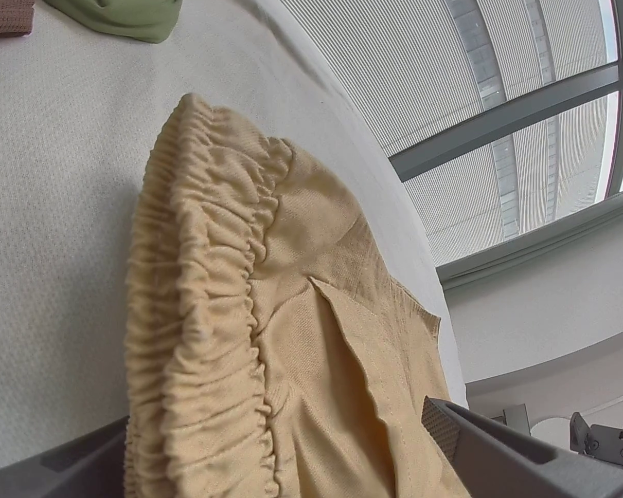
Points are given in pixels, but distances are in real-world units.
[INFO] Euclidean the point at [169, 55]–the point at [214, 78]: 3.7cm
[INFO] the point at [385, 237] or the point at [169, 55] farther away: The point at [385, 237]
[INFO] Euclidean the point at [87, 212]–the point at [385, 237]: 38.9cm
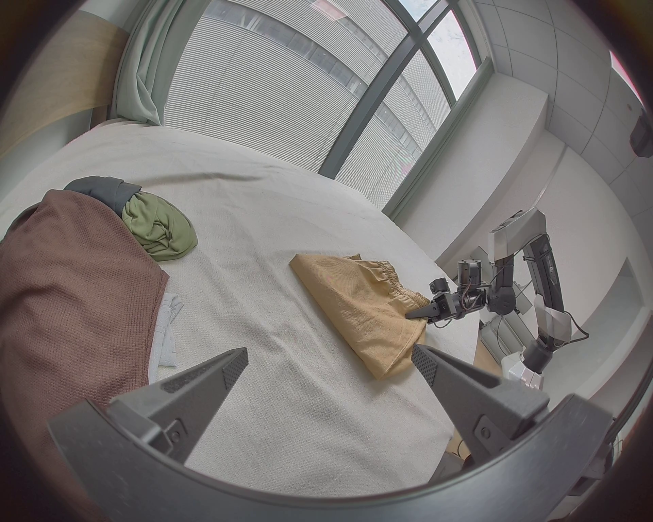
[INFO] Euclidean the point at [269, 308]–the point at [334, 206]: 61.8cm
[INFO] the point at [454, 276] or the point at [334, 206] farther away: The point at [454, 276]
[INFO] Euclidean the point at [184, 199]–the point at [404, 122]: 189.3cm
